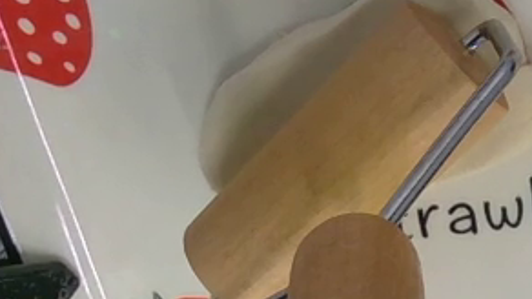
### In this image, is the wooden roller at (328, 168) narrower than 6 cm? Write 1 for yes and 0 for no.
1

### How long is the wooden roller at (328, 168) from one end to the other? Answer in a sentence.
I'd say 9.9 cm.

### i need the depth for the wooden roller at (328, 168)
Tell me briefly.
Close to 21.2 cm.

